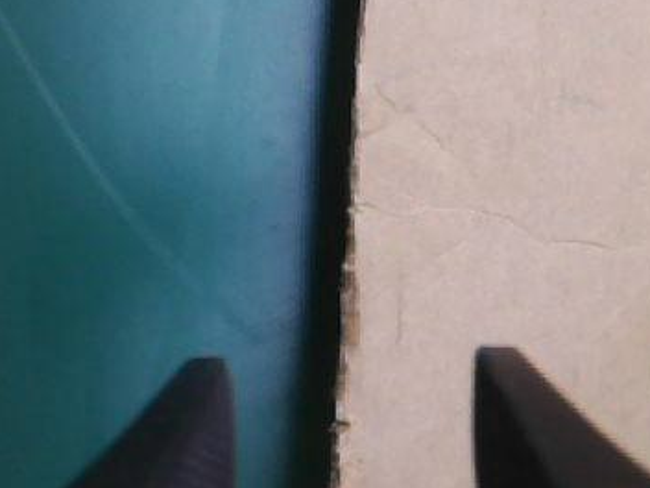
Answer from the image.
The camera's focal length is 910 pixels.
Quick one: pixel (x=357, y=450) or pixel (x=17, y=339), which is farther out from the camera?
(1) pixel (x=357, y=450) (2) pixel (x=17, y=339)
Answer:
1
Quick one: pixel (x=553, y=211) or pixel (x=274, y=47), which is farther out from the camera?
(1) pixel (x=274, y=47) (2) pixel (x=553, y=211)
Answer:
2
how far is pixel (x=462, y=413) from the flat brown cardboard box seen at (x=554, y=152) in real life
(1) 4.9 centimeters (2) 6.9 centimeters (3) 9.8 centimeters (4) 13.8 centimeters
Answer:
2
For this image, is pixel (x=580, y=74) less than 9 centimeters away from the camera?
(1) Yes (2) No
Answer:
2
